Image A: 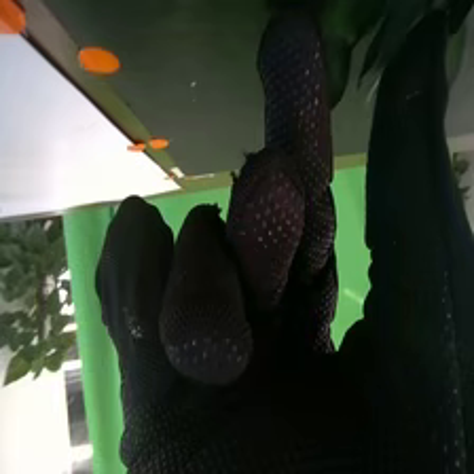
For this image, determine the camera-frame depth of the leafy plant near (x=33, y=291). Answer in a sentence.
In camera coordinates, the leafy plant near (x=33, y=291) has a depth of 2491 millimeters.

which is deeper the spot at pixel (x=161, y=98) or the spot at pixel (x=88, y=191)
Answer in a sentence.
As for the spot at pixel (x=161, y=98) and the spot at pixel (x=88, y=191), the farther away is the spot at pixel (x=88, y=191).

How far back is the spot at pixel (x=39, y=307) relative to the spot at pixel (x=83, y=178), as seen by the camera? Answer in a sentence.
The additional distance from the camera to the spot at pixel (x=39, y=307), beyond the spot at pixel (x=83, y=178), is 2319 millimeters.

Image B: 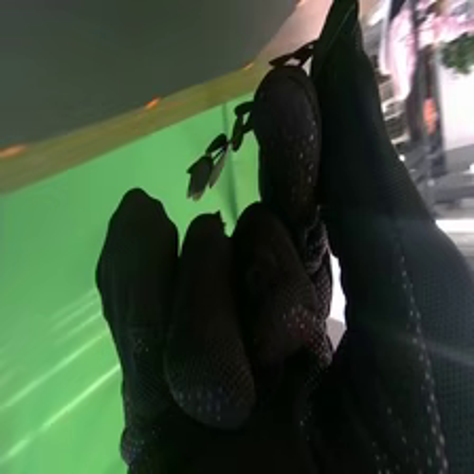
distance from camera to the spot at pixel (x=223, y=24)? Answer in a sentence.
The distance from the camera to the spot at pixel (x=223, y=24) comes out to 247 millimeters.

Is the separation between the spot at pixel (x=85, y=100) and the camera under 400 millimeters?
yep

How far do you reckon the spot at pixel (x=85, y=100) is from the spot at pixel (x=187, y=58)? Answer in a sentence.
The distance of the spot at pixel (x=85, y=100) from the spot at pixel (x=187, y=58) is about 107 millimeters.

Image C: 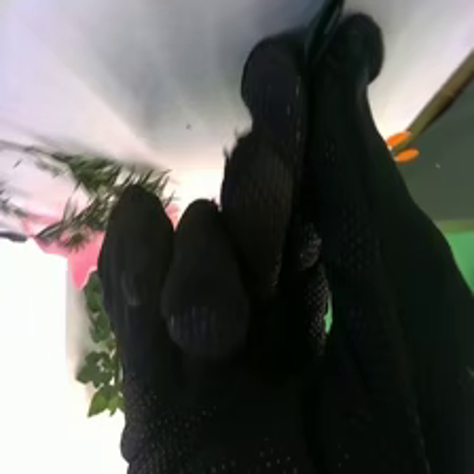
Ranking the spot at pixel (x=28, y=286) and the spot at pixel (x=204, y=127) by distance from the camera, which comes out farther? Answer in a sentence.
Between the spot at pixel (x=28, y=286) and the spot at pixel (x=204, y=127), the object deeper in the scene is the spot at pixel (x=28, y=286).

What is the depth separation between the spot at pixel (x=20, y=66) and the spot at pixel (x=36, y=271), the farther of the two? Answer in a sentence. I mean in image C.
Taking the spot at pixel (x=20, y=66) as the reference, the spot at pixel (x=36, y=271) is farther away by 2382 millimeters.

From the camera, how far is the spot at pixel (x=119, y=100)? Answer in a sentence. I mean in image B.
The picture puts the spot at pixel (x=119, y=100) at a depth of 269 millimeters.

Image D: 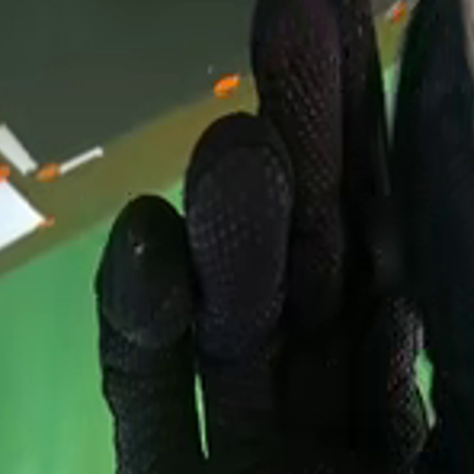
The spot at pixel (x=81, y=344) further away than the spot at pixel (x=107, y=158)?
yep

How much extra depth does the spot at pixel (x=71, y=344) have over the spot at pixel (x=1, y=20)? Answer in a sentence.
Relative to the camera, the spot at pixel (x=71, y=344) is deeper than the spot at pixel (x=1, y=20) by 962 millimeters.

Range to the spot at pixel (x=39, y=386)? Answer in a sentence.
In camera coordinates, the spot at pixel (x=39, y=386) has a depth of 1088 millimeters.

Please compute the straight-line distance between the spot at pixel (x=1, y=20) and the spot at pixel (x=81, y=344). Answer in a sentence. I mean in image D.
The direct distance between the spot at pixel (x=1, y=20) and the spot at pixel (x=81, y=344) works out to 1051 millimeters.

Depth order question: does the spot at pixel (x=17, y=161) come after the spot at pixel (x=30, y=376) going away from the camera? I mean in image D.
nope

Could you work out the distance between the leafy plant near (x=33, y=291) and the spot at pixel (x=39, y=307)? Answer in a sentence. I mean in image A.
The 3D distance between the leafy plant near (x=33, y=291) and the spot at pixel (x=39, y=307) comes to 125 millimeters.

